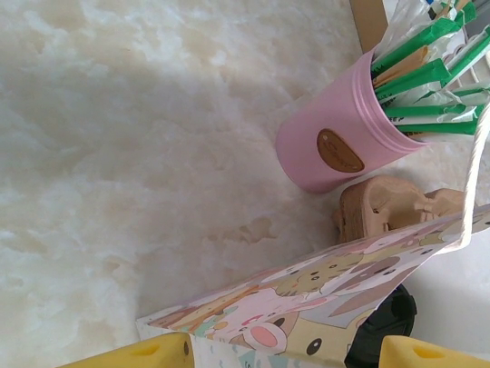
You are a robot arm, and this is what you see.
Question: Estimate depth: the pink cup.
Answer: Approx. 341 millimeters

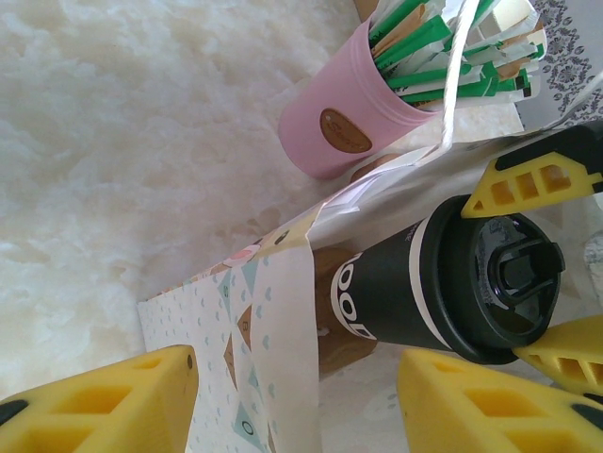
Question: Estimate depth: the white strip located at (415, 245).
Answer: Approx. 193 millimeters

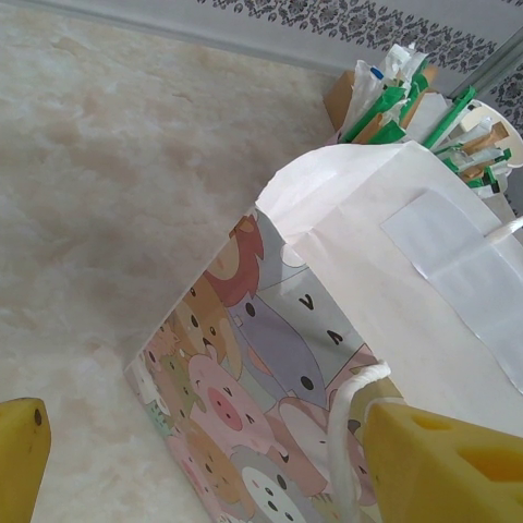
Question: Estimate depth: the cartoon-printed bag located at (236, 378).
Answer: Approx. 211 millimeters

